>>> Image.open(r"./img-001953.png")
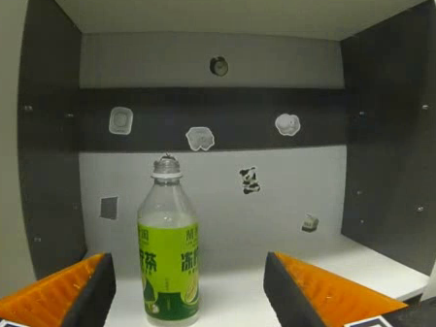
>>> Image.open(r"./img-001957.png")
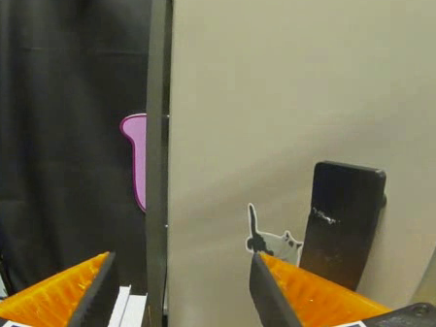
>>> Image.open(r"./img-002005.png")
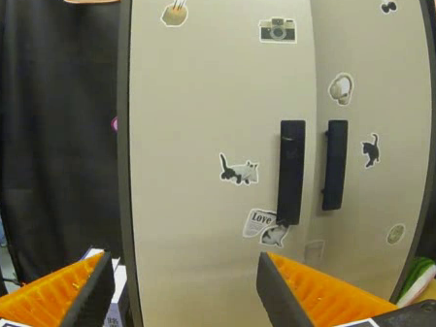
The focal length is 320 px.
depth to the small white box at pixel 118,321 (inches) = 19.0
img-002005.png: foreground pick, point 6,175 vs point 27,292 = point 27,292
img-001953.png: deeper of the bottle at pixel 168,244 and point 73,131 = point 73,131
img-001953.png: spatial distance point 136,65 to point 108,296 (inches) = 15.8
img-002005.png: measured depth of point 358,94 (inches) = 14.6
